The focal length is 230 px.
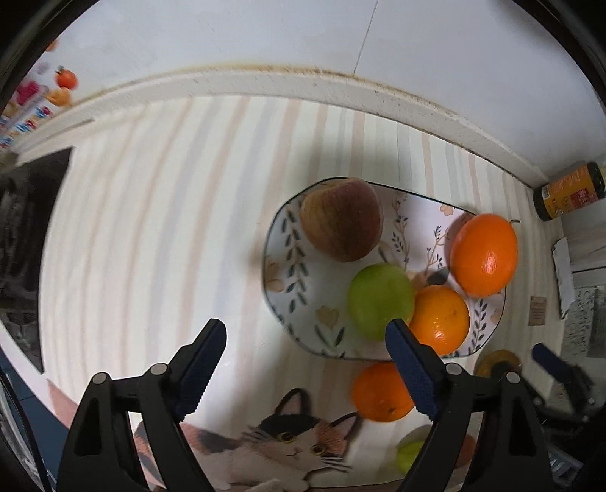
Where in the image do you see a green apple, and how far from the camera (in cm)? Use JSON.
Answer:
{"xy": [379, 299], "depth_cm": 15.7}

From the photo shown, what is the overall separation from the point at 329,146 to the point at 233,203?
0.392 feet

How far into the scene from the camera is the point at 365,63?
18.2 centimetres

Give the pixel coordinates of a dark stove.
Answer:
[34,235]

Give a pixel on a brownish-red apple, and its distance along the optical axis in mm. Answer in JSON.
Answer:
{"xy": [341, 220], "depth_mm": 154}

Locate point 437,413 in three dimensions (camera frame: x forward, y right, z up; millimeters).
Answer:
(54, 44, -52)

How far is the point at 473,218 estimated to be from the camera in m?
0.177

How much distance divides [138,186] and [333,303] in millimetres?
252

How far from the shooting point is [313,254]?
206mm

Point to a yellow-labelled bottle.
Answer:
(568, 191)

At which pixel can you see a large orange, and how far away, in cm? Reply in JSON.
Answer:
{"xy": [485, 254], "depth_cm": 15.8}

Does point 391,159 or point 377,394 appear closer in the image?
point 377,394

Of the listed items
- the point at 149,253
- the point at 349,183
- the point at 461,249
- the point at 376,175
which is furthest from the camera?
the point at 376,175

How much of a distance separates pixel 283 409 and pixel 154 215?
238 millimetres

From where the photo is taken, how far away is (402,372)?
0.294ft

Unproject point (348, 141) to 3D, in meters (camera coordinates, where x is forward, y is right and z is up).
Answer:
(0.237, 0.050, 0.131)

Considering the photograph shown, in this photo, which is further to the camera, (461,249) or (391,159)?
(391,159)

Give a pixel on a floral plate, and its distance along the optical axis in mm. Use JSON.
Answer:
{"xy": [292, 257], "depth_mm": 200}

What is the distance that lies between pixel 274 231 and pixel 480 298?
9.45 inches

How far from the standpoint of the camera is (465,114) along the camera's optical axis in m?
0.206

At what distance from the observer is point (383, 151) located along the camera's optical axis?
0.239m

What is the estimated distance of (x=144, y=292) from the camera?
19.6cm

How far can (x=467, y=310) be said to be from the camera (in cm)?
16.3
